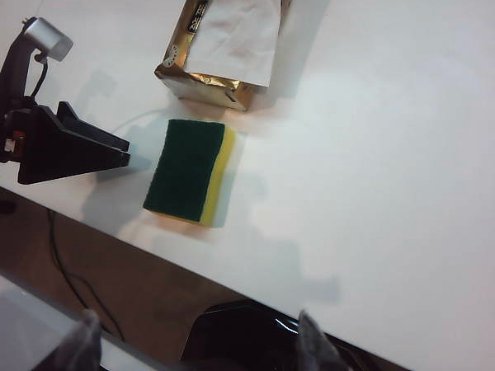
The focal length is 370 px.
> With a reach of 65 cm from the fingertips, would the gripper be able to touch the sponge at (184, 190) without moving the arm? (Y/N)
Y.
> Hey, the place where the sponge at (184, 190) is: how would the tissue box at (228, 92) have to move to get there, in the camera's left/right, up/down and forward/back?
Left by 4.4 cm; down by 9.6 cm; forward by 0.9 cm.
